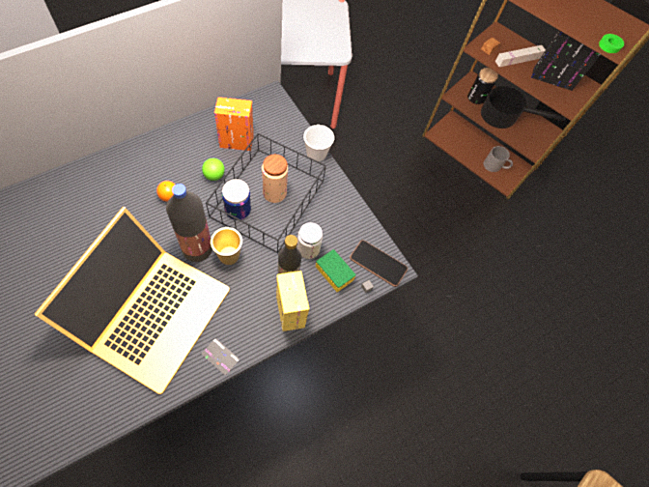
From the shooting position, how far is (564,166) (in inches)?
101.75

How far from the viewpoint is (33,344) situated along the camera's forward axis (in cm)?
117.4

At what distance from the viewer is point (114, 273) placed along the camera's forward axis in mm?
1177

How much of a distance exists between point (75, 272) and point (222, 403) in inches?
39.38

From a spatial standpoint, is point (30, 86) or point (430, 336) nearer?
point (30, 86)

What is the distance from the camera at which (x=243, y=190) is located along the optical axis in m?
1.31

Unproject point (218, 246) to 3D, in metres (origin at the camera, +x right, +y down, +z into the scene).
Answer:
(-0.298, 0.010, 1.315)

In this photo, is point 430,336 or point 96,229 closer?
point 96,229

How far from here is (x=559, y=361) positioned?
2.12 m

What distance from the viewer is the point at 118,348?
1.18 metres

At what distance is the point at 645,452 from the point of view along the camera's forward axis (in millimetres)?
1990

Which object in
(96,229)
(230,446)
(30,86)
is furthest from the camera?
(230,446)

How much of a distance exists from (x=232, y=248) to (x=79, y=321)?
1.446ft

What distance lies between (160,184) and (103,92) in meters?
0.29

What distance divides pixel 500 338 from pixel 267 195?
129.8 cm

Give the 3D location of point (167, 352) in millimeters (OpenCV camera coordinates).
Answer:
(-403, 279, 1193)

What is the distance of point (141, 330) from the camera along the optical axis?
1208 mm
